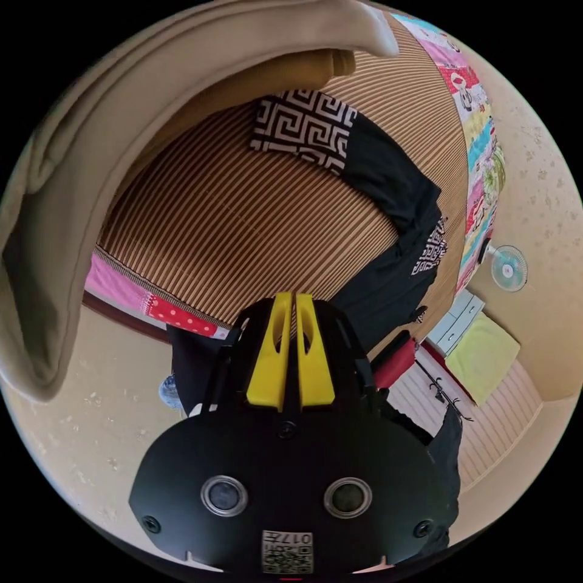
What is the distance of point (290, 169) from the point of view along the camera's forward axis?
0.209 metres

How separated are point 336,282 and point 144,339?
1544 millimetres

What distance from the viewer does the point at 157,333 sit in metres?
1.171

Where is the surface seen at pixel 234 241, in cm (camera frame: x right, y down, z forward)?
(-9.1, -8.6, 24.4)

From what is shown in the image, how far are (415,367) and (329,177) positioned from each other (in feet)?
9.466

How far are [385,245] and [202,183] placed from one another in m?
0.391

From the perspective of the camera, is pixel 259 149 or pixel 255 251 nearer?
pixel 259 149

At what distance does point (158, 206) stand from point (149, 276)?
11.3cm

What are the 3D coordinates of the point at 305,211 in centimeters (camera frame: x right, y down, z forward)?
(1.8, -13.9, 25.5)

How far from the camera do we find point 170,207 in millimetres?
178

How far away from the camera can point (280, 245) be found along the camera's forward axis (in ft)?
0.901

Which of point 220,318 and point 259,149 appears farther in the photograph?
point 220,318

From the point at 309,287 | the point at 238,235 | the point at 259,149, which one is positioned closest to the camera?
the point at 259,149

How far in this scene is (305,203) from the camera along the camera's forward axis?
248 mm

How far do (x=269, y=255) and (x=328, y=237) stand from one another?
114 mm

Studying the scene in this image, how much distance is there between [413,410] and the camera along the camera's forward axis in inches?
74.43

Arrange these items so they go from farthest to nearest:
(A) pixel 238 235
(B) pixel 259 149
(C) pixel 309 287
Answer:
(C) pixel 309 287 → (A) pixel 238 235 → (B) pixel 259 149

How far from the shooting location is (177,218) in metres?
0.192

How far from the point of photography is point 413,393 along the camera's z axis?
6.564 feet

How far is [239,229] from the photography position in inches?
9.29

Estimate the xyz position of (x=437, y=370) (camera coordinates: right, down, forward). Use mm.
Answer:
(2103, 1073, 1847)

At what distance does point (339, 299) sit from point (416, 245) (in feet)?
0.994

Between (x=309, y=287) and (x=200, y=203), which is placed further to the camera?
(x=309, y=287)
